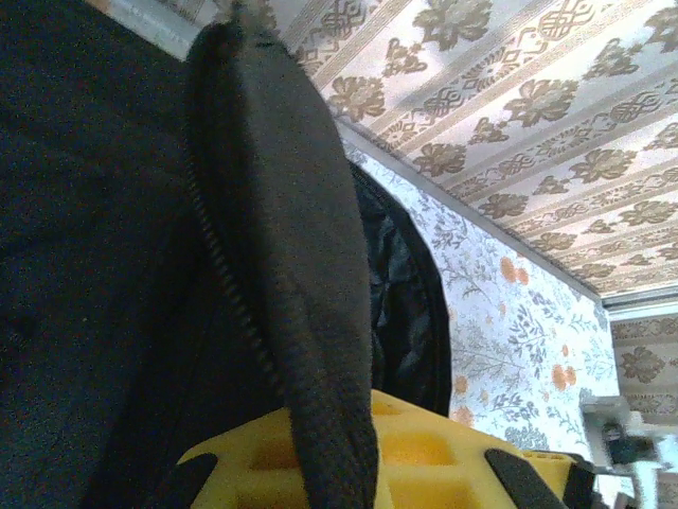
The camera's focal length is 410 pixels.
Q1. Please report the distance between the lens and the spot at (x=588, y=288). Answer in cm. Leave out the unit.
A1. 79.1

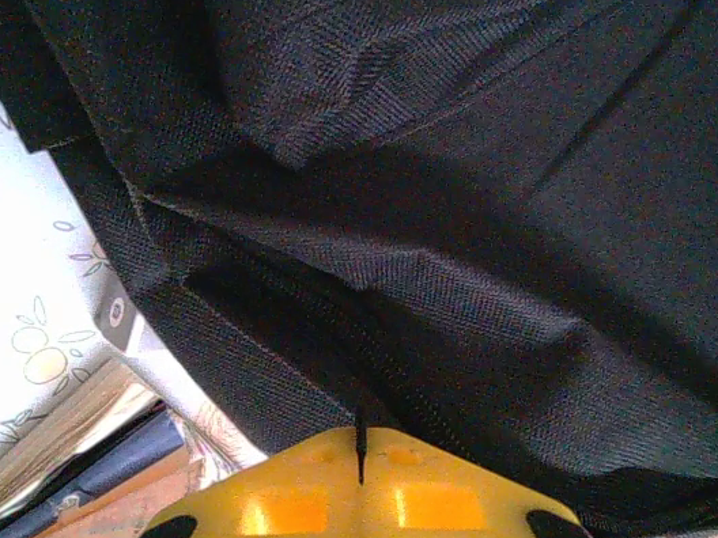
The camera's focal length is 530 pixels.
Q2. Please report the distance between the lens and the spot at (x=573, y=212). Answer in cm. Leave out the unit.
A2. 17.8

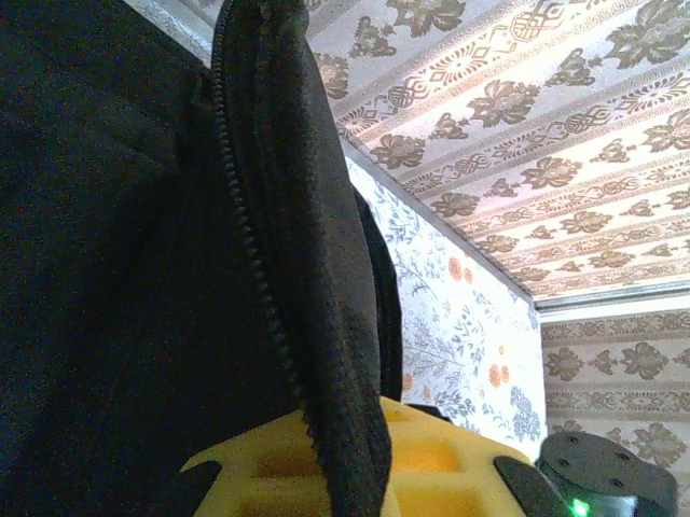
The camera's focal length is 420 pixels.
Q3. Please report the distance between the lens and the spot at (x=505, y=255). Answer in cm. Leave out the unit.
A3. 74.4

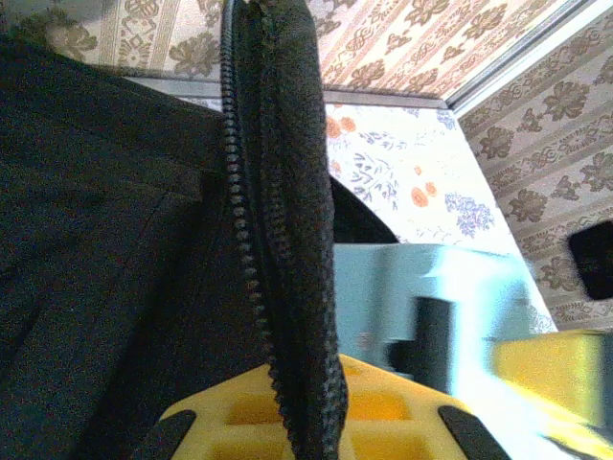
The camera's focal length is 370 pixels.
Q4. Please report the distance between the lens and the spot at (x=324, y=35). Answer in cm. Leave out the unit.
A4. 48.4

